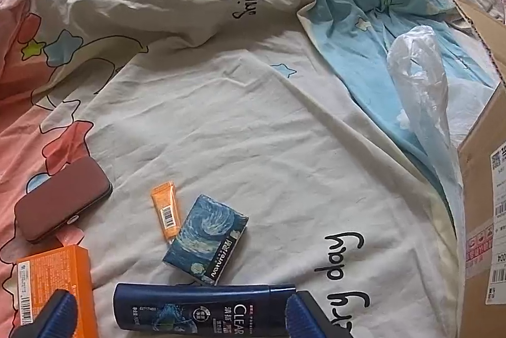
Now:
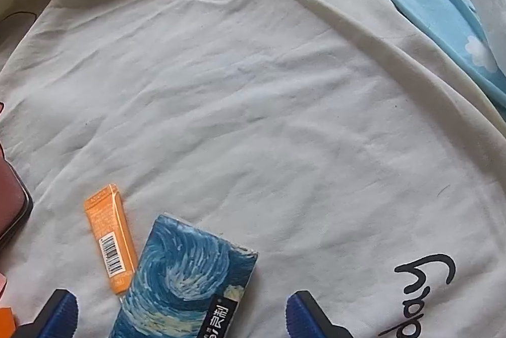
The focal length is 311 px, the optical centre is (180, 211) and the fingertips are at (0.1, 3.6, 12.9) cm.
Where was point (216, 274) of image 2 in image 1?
[227, 223]
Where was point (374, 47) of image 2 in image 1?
[327, 119]
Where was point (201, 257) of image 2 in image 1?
[220, 215]
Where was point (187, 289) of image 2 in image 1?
[212, 230]
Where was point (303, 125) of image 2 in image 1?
[280, 161]
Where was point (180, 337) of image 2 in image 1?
[206, 253]
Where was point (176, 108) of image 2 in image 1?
[211, 145]
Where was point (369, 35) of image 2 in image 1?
[325, 113]
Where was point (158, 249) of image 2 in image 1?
[199, 210]
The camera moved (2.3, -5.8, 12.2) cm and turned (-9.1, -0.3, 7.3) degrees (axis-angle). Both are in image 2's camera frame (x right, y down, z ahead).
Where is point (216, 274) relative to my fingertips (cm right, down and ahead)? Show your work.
In image 1: (227, 223)
Lens distortion: small
Corrected for the turn = (227, 223) rotated by (9.1, 0.3, -7.3) degrees = (227, 167)
Shift in y = 167 - 274 = -107 px
Pixels from centre = 167 - 211 = -44 px
Depth = (focal length × move down - pixels from centre × move ahead) / shift = (311 × (-5.8) - (-44) × 12.2) / (-107) = (-1803.8 - (-536.8)) / (-107) = -1267 / (-107) = 11.8 cm
Right of the camera = (x - centre x) × depth / focal length = (216 - 180) × 11.8 / 311 = 1.4 cm
Down from the camera = (y - centre y) × depth / focal length = (274 - 211) × 11.8 / 311 = 2.4 cm
Offset = (right, down, depth) - fingertips = (1.4, 2.4, 11.8) - (0.1, 3.6, 12.9) = (1.3, -1.2, -1.1) cm
If I closed now, would that point be between the fingertips? maybe
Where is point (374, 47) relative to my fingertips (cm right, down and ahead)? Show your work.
In image 1: (327, 119)
Lens distortion: too large to triangulate
Depth by eye ≈ 13.0 cm
Right of the camera ≈ 10.8 cm
Down from the camera ≈ -9.1 cm
Offset = (right, down, depth) - fingertips = (10.8, -9.1, 13.0) - (0.1, 3.6, 12.9) = (10.7, -12.7, 0.1) cm
If I closed now, would that point be between the fingertips? no
